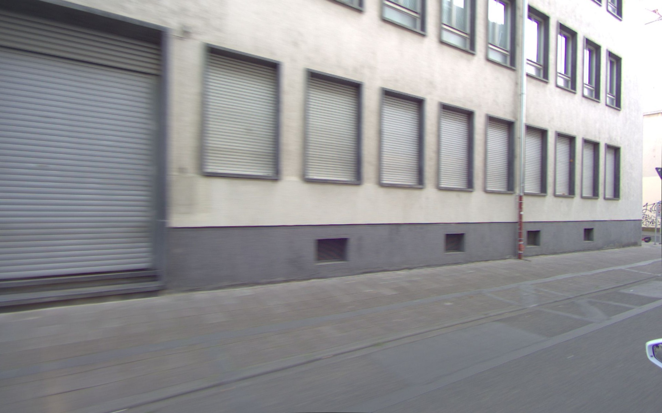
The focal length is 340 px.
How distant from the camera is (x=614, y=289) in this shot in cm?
686

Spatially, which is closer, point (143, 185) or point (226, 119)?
point (143, 185)

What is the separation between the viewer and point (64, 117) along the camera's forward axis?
4.82m

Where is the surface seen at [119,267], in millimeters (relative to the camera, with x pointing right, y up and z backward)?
(-3226, -846, -5119)

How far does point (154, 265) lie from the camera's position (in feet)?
17.6

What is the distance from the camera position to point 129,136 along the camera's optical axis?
523 cm

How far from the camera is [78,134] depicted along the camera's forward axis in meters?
4.90

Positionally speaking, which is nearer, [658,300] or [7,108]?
[7,108]

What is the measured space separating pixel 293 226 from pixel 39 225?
3.66 m

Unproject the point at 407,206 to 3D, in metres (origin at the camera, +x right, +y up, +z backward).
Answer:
(1.70, 0.06, -7.76)

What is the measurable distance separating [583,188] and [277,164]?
483 inches

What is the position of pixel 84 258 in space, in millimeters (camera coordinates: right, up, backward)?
(-3627, -696, -4957)

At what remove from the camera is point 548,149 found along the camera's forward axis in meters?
11.0

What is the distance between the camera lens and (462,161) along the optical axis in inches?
354

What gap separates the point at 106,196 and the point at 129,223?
50cm

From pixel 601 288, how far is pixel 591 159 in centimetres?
794

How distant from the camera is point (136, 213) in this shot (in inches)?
207

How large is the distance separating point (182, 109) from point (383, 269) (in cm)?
491

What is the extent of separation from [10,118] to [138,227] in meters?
2.05

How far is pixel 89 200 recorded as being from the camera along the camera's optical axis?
4.99 metres
